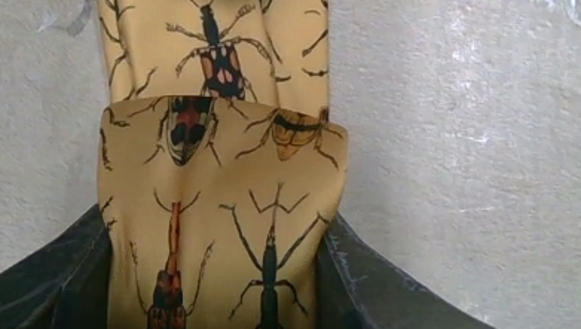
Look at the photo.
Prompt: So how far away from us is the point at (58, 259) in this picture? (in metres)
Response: The depth is 0.10 m.

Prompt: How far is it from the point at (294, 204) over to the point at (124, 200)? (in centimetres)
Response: About 3 cm, straight-line.

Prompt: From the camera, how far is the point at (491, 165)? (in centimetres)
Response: Approximately 16 cm.

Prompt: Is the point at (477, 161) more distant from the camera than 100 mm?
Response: yep

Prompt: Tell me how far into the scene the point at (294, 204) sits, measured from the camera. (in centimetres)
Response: Somewhere near 12 cm.

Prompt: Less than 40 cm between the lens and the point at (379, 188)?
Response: yep

